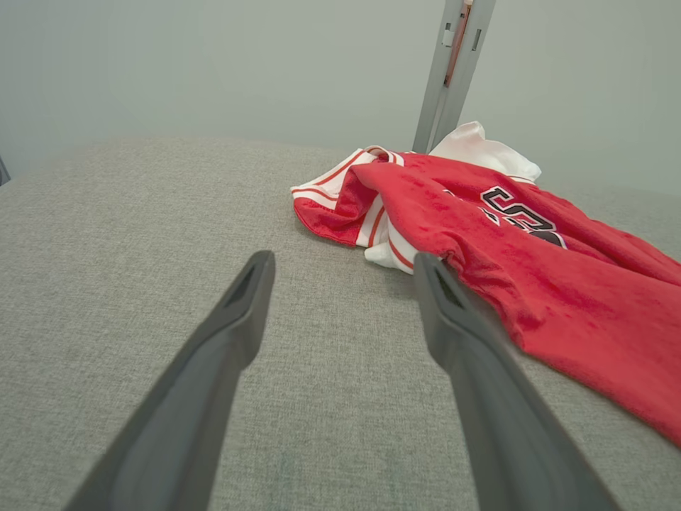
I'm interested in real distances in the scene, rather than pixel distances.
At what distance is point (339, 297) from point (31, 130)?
0.927m

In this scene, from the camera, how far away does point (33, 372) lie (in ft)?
0.567

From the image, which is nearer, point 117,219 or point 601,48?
point 117,219

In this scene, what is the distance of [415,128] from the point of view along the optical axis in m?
0.726

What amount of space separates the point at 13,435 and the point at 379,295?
204 millimetres

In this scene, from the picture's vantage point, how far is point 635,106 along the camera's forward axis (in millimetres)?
668

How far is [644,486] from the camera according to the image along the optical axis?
0.544ft

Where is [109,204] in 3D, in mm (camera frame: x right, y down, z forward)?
(-198, -44, 287)

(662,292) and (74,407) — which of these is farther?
(662,292)

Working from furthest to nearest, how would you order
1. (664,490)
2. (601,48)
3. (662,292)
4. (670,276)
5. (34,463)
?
(601,48) > (670,276) > (662,292) > (664,490) > (34,463)

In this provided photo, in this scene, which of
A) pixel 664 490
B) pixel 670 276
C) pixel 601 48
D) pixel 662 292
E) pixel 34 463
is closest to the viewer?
pixel 34 463

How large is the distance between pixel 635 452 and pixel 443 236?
0.148 meters

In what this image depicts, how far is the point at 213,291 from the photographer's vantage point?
223 mm

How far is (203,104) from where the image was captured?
70.5cm

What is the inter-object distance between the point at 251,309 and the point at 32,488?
0.150 m

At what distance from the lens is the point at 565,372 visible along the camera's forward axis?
202 millimetres

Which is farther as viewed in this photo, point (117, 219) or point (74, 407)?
point (117, 219)

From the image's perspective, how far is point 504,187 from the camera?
0.336 metres

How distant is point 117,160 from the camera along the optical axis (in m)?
0.359

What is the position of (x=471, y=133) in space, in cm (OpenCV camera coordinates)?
(15.0, -14.0, 39.4)

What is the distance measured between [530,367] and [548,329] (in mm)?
29

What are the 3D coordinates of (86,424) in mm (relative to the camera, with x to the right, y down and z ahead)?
(-120, 80, 158)

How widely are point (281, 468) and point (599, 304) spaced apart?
0.219 metres
